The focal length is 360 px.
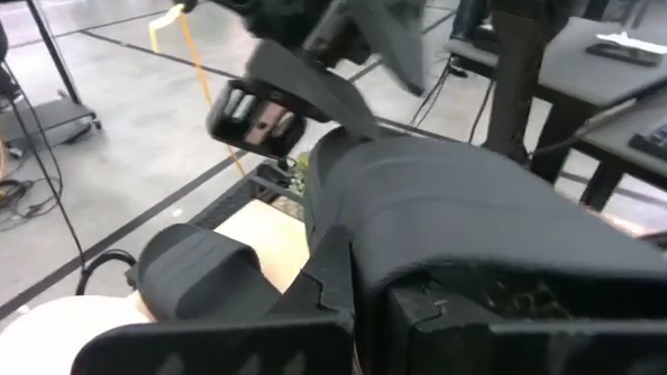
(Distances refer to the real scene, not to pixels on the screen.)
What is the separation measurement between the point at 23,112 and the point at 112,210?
1211 millimetres

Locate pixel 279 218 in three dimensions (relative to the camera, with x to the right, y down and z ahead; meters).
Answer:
(-0.070, 0.040, 0.467)

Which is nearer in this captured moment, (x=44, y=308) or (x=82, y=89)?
(x=44, y=308)

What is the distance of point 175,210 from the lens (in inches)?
75.96

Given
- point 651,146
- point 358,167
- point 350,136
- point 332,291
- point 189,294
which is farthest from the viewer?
point 651,146

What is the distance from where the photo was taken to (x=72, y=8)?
484.6cm

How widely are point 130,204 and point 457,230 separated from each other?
2176mm

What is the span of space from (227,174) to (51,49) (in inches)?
58.73

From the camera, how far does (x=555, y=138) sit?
0.88 m

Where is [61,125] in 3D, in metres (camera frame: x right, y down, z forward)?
(-1.793, -0.410, 2.347)

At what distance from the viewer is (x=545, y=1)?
1.226 feet

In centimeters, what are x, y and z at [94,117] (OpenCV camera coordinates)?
(-168.8, -49.6, 252.8)

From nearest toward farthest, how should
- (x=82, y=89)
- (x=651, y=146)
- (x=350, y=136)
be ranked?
(x=350, y=136)
(x=651, y=146)
(x=82, y=89)

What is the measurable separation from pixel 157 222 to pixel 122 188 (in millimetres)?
411

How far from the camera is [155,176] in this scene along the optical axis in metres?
2.15

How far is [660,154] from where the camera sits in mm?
727

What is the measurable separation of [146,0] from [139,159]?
163.22 inches

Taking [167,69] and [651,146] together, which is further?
[167,69]

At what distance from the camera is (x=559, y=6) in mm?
384

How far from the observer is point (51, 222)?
5.945ft

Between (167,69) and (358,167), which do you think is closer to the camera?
(358,167)

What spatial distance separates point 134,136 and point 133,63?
149.2 centimetres

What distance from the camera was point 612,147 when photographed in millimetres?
773
